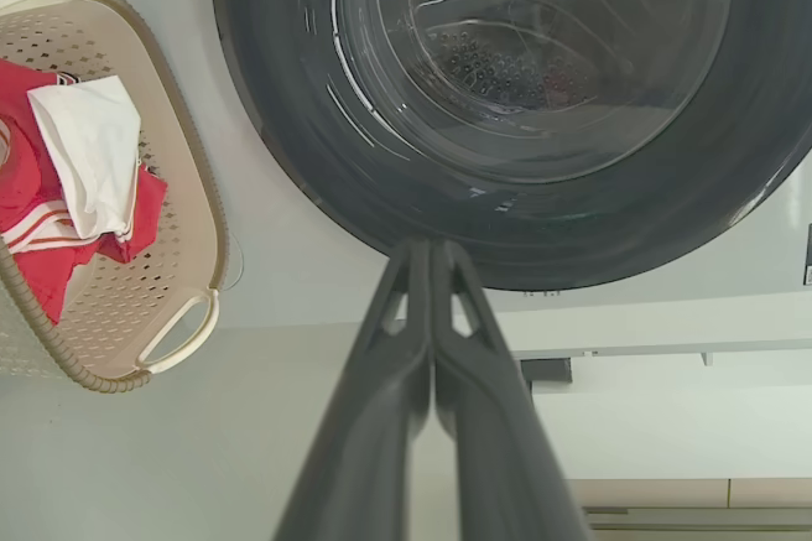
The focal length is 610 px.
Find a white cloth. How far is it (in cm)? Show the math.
Position in the image: (86, 110)
Edges: (76, 84), (127, 233)
Size in the image = √((127 - 76)² + (233 - 84)²) = 157 px
Actual size ≈ 12.4 cm
Depth = focal length · actual size / size in the image = 610 · 12.4 / 157 = 48.2 cm
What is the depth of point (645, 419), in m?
3.51
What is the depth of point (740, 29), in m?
0.44
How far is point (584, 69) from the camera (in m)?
0.52
